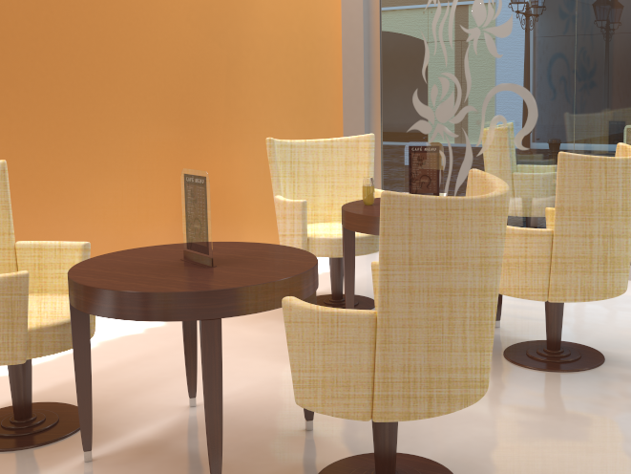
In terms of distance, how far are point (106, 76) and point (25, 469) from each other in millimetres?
2401

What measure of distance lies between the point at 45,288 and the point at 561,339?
8.26 feet

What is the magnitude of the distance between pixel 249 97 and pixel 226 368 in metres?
2.29

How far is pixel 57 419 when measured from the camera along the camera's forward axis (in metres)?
3.43

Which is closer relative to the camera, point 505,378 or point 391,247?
point 391,247

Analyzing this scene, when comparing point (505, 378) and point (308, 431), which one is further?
point (505, 378)

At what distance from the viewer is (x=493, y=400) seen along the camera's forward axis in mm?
3515

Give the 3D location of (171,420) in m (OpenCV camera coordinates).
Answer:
(-0.57, 0.72, 3.42)

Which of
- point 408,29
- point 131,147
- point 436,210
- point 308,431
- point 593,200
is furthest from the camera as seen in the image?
point 408,29

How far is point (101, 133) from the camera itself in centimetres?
474

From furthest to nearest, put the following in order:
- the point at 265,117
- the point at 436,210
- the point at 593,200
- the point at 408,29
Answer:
the point at 408,29 > the point at 265,117 > the point at 593,200 > the point at 436,210

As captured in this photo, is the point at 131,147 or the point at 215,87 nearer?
the point at 131,147

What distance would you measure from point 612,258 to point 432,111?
2.83 metres

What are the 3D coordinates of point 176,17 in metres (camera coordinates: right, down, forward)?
(-0.84, -1.32, 5.11)

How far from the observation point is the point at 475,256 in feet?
7.81

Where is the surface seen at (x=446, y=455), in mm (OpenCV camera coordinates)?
(464, 772, 3014)

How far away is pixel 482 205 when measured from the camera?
2350 mm

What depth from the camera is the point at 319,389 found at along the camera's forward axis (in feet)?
8.13

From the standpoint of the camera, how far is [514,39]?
229 inches

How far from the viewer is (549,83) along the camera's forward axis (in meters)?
5.72

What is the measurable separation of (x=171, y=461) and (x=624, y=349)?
2.32m

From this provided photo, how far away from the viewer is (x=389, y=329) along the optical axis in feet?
7.69

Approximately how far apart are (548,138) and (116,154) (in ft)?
9.53
